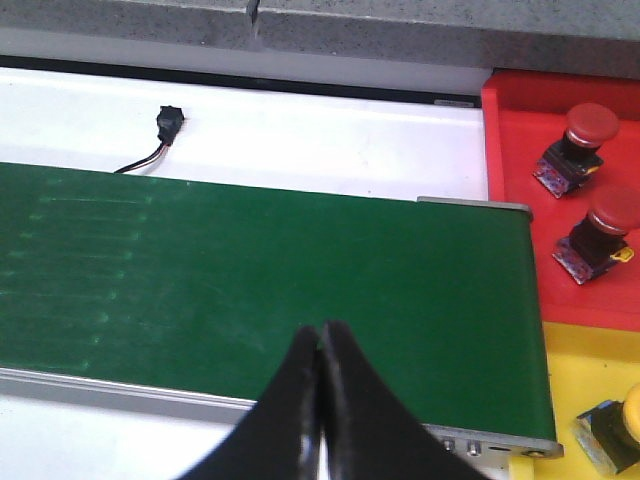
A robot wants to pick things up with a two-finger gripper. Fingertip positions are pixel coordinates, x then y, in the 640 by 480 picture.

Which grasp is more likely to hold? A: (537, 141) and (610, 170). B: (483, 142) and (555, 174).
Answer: A

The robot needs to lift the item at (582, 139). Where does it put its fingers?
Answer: [[542, 131], [616, 163]]

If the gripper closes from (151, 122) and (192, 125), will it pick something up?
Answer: Yes

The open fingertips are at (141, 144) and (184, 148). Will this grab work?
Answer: No

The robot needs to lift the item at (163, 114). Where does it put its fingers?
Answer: [[149, 125], [191, 128]]

